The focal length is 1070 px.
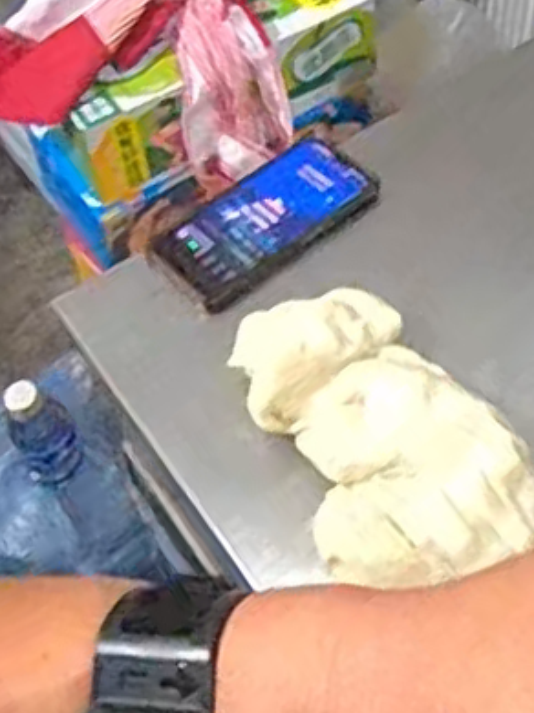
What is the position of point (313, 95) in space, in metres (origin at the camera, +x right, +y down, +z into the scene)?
(0.052, -0.289, 1.160)

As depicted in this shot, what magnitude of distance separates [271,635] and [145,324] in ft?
1.554

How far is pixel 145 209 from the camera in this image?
44.67 inches

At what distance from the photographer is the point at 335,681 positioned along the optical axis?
0.268 metres

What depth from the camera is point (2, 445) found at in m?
1.155

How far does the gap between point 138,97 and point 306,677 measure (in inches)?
34.05

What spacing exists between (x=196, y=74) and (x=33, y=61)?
0.174 meters

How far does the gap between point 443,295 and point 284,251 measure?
0.118 meters

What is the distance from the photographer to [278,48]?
43.10 inches

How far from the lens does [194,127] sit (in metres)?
1.083

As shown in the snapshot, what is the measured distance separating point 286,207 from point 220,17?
389mm

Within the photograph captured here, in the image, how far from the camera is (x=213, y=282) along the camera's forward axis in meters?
0.745

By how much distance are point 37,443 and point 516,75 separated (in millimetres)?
593

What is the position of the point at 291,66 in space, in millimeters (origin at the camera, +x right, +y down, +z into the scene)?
(27, -313, 1124)

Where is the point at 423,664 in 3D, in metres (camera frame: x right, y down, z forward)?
(0.036, 0.070, 0.258)

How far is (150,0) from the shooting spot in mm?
1063

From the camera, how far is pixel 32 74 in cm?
109.4

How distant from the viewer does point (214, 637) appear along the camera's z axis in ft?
0.962
